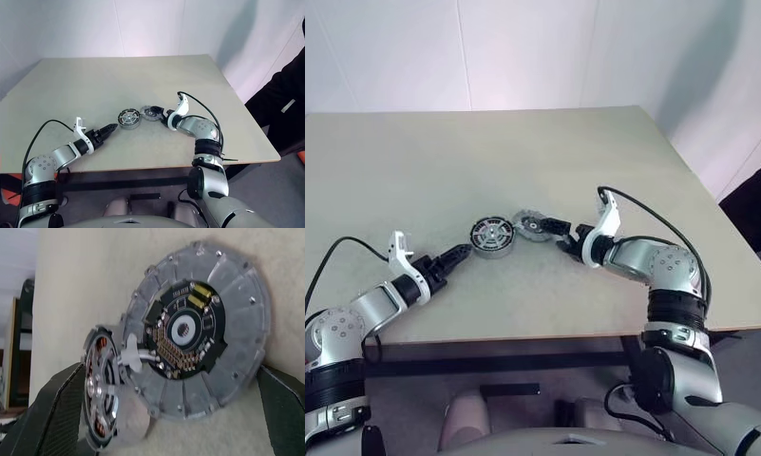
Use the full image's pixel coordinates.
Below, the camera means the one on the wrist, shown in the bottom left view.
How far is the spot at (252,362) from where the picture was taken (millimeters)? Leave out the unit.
112
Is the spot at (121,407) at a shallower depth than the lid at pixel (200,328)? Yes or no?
No
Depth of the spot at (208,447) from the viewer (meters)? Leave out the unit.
0.14
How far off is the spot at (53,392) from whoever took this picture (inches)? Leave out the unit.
3
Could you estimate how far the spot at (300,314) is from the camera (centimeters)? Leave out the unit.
11
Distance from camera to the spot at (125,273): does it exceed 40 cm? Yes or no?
No
